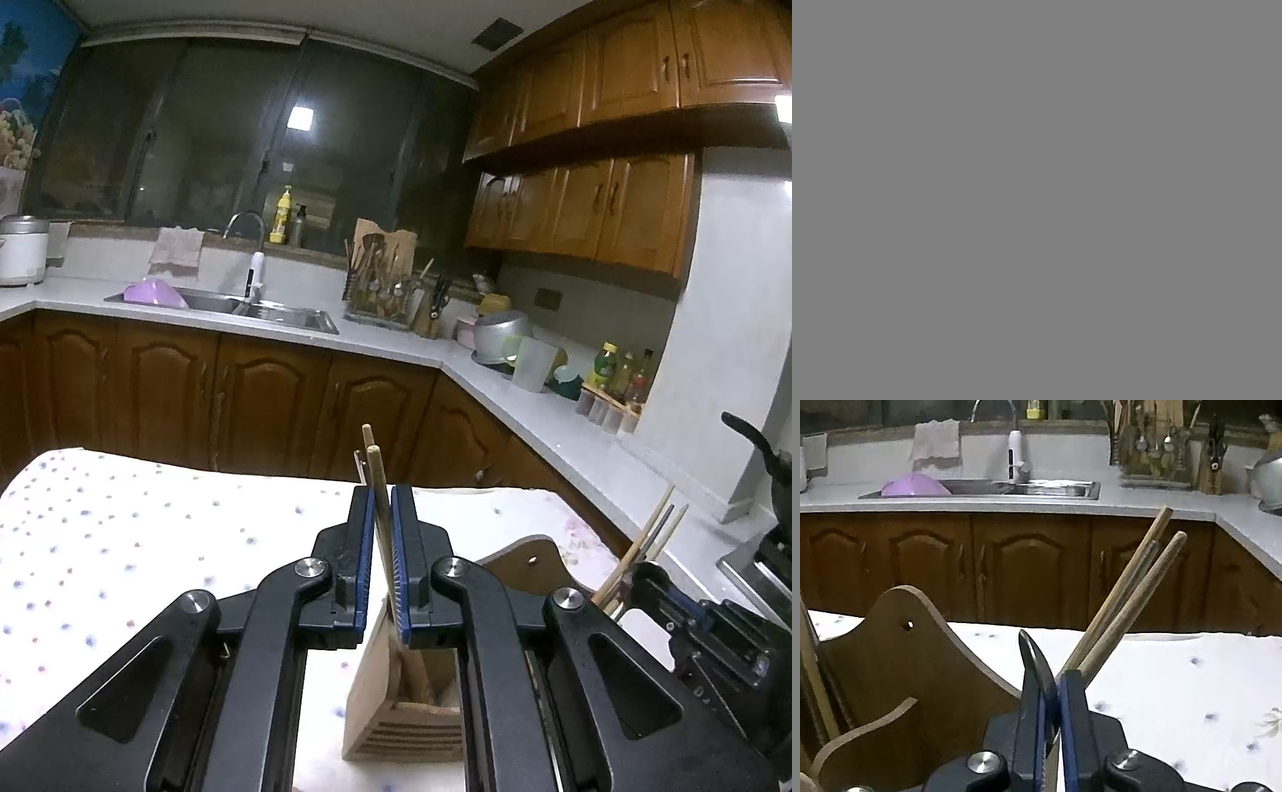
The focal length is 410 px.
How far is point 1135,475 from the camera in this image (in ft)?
4.812

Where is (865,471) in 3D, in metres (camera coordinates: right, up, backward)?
(-0.838, 0.581, -1.769)

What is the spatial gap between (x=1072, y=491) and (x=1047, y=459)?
304 mm

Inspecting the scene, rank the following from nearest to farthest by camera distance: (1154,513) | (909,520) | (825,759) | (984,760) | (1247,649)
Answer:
(984,760) < (825,759) < (1247,649) < (1154,513) < (909,520)

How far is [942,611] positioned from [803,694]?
3.810 ft

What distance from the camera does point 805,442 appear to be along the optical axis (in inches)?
67.39

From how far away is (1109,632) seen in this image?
144mm

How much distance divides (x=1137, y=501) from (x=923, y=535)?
0.679m

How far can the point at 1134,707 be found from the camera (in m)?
0.376

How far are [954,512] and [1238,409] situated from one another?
1.328m

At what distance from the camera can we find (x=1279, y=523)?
3.181 feet

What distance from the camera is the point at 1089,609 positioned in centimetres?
125.6

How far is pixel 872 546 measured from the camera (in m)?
1.287

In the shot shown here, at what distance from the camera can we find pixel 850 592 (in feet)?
4.495

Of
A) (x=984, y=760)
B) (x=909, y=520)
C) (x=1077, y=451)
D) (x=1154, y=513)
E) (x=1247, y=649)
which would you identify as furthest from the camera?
(x=1077, y=451)

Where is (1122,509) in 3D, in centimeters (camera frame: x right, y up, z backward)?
(23.0, 24.2, -113.4)

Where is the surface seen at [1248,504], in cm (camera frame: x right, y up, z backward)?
(70.4, 30.3, -124.8)

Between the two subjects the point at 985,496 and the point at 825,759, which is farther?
the point at 985,496

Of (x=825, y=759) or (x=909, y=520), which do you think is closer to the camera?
(x=825, y=759)

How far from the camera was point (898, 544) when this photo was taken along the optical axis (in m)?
1.272

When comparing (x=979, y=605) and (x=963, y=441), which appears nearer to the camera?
(x=979, y=605)

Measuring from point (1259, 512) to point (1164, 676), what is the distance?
3.055ft

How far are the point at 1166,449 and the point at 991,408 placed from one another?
0.823m
